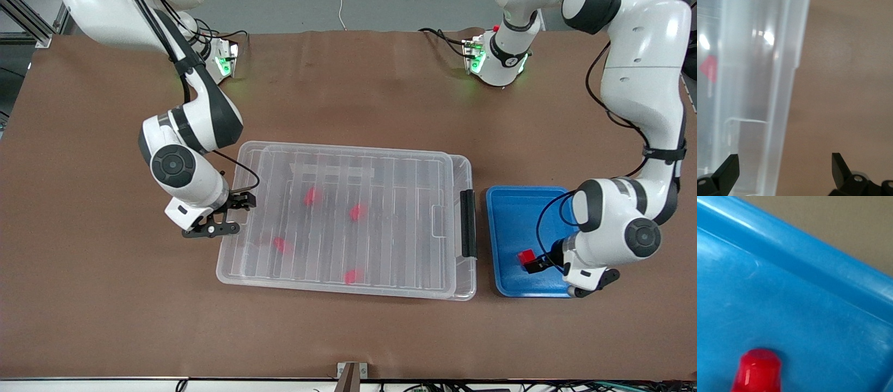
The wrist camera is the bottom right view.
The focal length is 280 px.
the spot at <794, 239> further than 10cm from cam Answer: yes
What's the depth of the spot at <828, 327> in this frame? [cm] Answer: 18.8cm
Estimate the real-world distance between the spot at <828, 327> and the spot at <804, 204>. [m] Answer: 0.081m
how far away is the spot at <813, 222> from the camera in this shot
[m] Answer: 0.178m
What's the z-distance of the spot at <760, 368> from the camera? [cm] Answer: 16.4cm
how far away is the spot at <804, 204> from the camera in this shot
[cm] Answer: 17.6cm
